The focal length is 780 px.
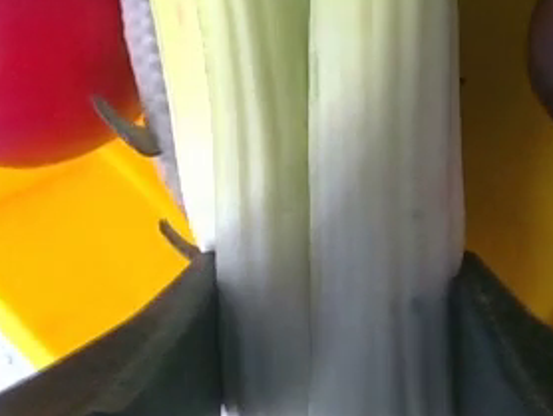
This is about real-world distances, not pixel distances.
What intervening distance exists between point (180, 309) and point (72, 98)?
0.079m

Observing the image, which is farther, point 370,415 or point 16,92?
point 16,92

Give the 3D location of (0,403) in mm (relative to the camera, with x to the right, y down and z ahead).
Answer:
(-28, 20, 87)

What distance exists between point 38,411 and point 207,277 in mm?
50

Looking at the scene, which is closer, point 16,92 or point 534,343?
point 534,343

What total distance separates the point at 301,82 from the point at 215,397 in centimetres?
5.0

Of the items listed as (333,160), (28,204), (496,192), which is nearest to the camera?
(333,160)

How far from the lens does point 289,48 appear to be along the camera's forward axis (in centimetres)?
11.2

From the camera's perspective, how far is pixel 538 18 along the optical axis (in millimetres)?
100

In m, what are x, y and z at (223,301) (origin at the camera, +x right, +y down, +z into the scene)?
(-0.008, 0.015, 0.128)

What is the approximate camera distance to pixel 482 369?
0.327 feet

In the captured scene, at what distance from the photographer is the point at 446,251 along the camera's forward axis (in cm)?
11.8

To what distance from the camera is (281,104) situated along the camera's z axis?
4.47 inches

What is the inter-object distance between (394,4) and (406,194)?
0.088 feet

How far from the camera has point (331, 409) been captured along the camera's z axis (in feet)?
0.399

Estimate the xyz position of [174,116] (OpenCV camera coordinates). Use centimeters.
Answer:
(-1.6, -1.5, 12.7)

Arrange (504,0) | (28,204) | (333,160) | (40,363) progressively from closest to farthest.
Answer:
(333,160), (504,0), (40,363), (28,204)

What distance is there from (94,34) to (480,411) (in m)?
0.114

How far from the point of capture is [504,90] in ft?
0.548

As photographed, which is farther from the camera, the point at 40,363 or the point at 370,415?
the point at 40,363

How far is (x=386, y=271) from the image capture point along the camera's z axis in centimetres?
11.4

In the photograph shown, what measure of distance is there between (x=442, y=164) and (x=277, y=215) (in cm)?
2.6

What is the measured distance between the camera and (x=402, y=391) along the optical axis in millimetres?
119
